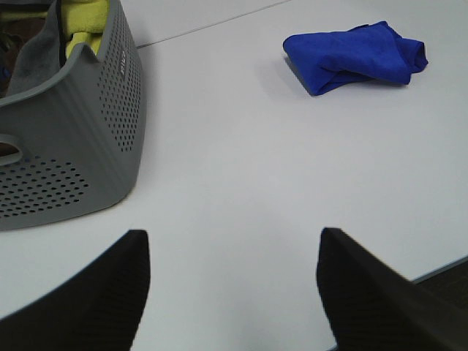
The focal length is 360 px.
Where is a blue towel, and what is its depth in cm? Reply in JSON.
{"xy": [332, 60], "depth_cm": 50.4}
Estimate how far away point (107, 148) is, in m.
0.409
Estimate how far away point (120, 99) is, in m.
0.456
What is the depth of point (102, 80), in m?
0.408
